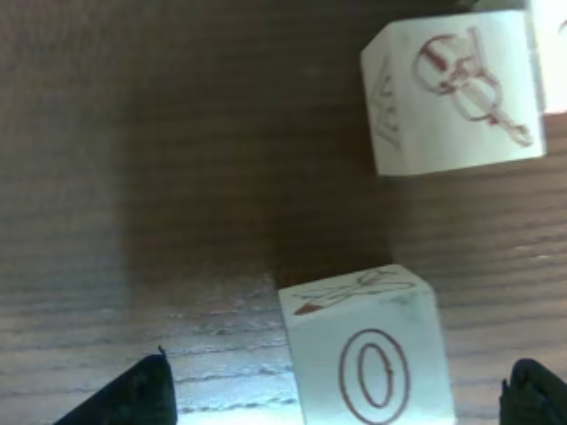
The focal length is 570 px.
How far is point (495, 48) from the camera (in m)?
0.115
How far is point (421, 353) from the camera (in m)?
0.113
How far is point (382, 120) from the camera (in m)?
0.127
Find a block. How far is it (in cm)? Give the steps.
Pixel: (361, 316)
Edge pixels: (296, 375), (443, 342)
Apparent span = √((443 − 296)² + (375 − 342)²) = 151 px
Actual span ≈ 2.9 cm
Distance = focal length × actual span ÷ apparent span = 570 × 2.9 ÷ 151 = 10.9 cm
